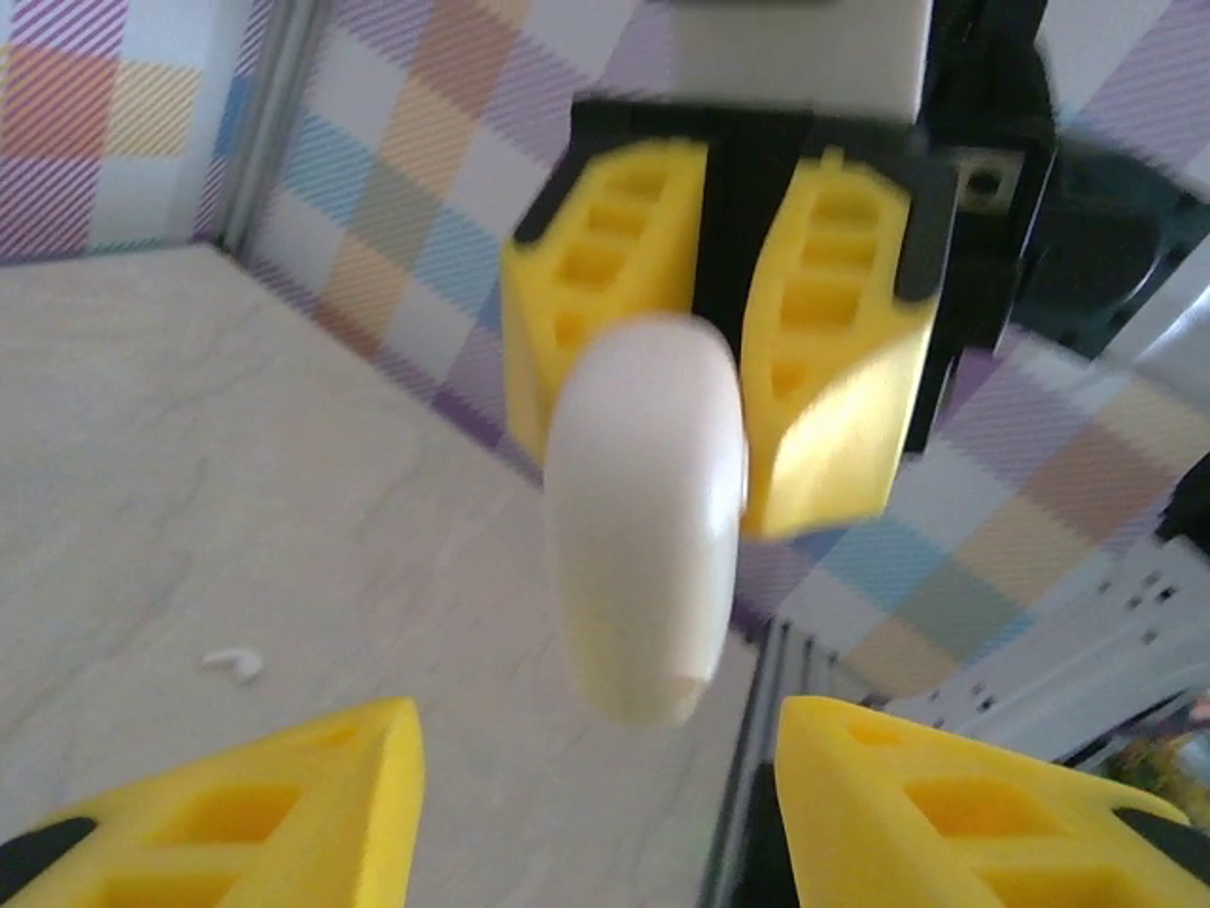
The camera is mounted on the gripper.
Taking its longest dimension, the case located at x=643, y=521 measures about 4.7 cm.
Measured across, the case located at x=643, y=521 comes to 2.0 cm.
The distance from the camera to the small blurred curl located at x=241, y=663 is 43.8 cm.
